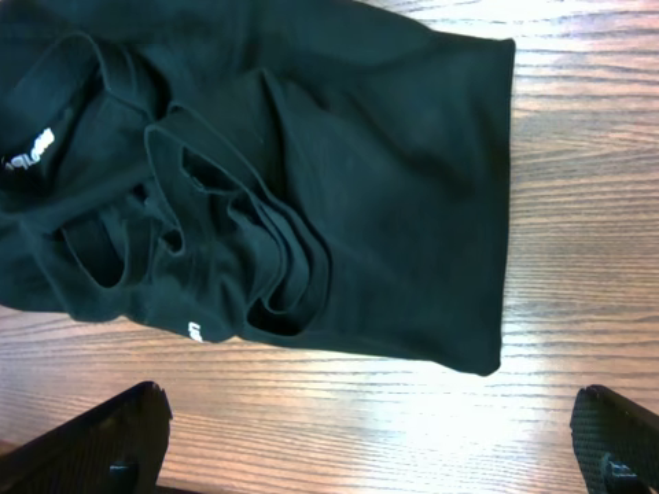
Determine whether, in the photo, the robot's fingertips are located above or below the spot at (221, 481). The robot's fingertips appear above the spot at (221, 481) in the photo.
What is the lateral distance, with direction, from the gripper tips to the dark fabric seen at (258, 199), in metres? 0.058 metres to the left or so.
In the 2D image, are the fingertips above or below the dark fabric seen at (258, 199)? In the 2D image, the fingertips are below the dark fabric seen at (258, 199).
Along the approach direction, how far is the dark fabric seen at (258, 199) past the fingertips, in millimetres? Roughly 146 millimetres.
